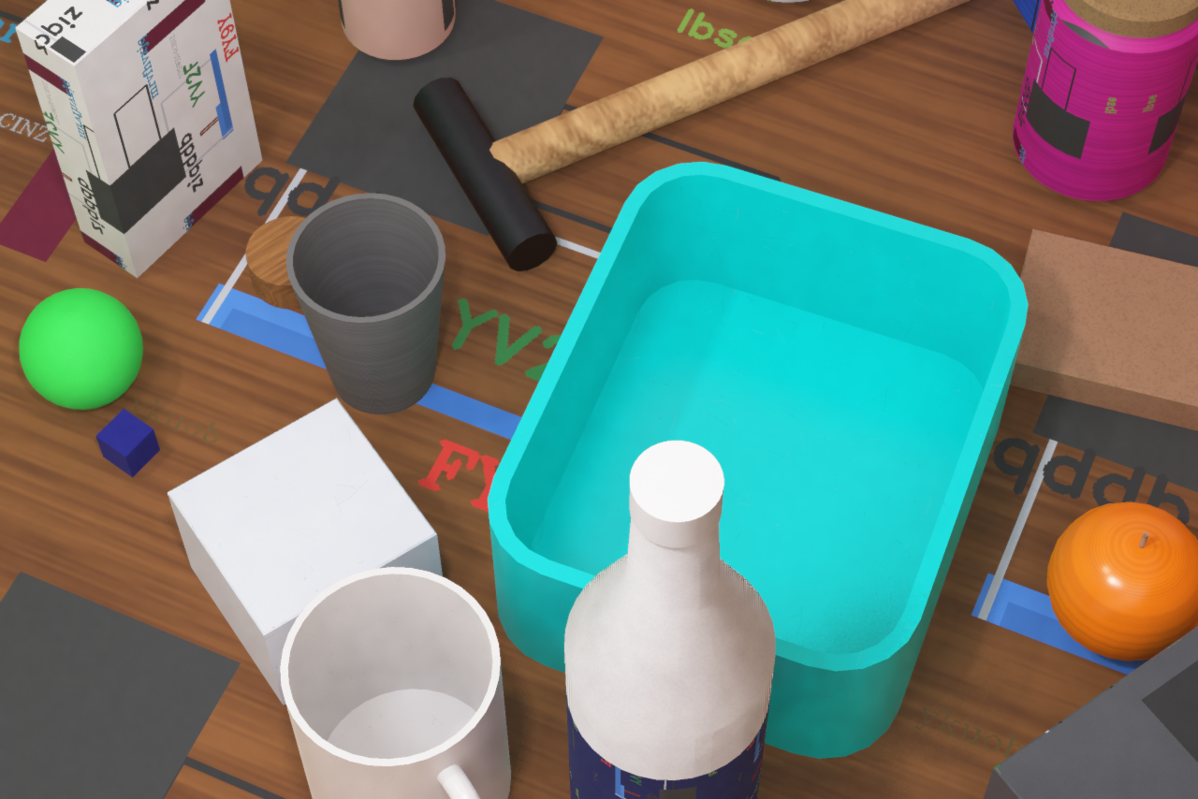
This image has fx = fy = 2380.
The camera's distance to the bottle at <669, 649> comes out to 0.811 metres.
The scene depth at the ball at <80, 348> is 1.085 metres.
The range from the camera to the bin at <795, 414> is 1.120 metres.
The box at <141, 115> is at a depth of 1.095 metres.
